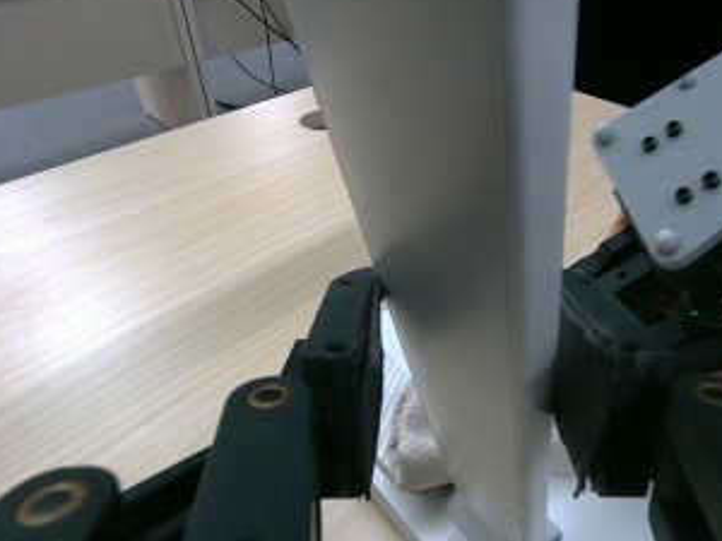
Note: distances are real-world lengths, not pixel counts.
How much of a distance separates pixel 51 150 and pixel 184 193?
1.902 m

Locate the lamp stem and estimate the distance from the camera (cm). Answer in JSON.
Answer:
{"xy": [463, 224], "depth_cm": 7.0}

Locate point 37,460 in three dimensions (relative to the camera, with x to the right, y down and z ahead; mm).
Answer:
(-147, 87, 255)

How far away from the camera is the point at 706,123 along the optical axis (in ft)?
0.412

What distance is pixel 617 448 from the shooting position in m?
0.073

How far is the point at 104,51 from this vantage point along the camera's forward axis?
4.972 feet

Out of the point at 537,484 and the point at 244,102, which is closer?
the point at 537,484

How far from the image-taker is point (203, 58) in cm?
166.6

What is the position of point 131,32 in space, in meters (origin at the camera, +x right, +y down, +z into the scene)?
(-0.634, -0.664, 1.528)

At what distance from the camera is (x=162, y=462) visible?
24.8 centimetres

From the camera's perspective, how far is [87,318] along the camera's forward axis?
1.073 ft

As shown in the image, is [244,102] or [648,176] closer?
[648,176]

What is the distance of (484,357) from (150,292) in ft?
0.979

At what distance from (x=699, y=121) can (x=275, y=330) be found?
23.9 centimetres

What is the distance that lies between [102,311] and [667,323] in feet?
1.004

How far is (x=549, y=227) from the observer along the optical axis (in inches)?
2.53

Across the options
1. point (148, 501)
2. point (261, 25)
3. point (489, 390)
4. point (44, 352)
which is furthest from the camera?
point (261, 25)

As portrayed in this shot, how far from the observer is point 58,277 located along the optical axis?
1.181ft
